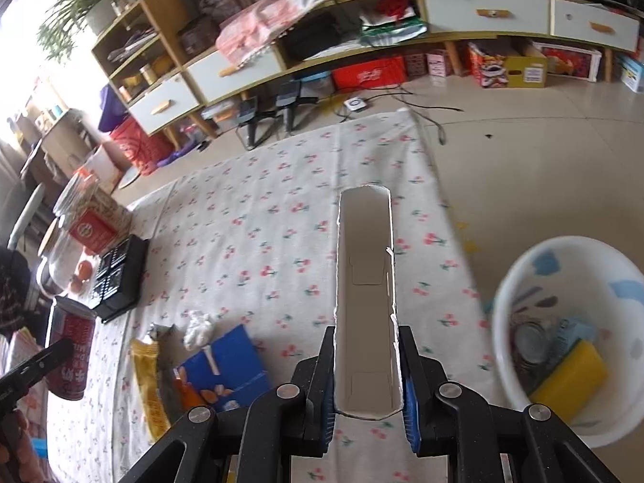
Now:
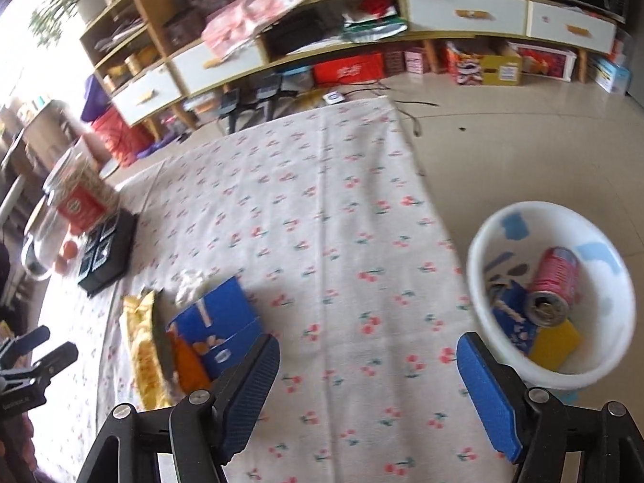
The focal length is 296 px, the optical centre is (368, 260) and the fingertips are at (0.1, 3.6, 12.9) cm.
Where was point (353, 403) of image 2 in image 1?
[362, 464]
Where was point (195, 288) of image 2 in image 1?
[203, 331]
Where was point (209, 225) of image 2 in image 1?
[218, 259]
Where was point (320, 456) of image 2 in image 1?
out of view
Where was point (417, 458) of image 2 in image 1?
out of view
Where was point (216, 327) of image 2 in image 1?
[224, 377]
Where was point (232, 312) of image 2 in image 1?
[239, 363]
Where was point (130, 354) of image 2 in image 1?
[140, 395]
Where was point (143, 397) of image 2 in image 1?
[154, 438]
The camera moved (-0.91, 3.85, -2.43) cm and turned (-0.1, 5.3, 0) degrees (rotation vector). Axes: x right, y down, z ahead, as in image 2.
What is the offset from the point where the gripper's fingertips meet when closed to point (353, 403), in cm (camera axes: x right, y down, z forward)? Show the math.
Same point in image 1: (362, 464)
Lens distortion: too large to triangulate
Estimated depth ≈ 19.1 cm
Right of the camera ≈ -1.1 cm
Down from the camera ≈ 10.1 cm
From the fingertips = (right, down, depth) - fingertips = (-1.1, 10.1, 19.1) - (0.1, 3.6, 12.9) = (-1.2, 6.5, 6.2) cm
Between the fingers? no
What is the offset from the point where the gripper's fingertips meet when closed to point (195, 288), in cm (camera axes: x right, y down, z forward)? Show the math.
Same point in image 1: (203, 331)
Lens distortion: too large to triangulate
Estimated depth ≈ 24.4 cm
Right of the camera ≈ -16.4 cm
Down from the camera ≈ 2.6 cm
From the fingertips = (right, down, depth) - fingertips = (-16.4, 2.6, 24.4) - (0.1, 3.6, 12.9) = (-16.5, -1.0, 11.5) cm
Between the fingers? no
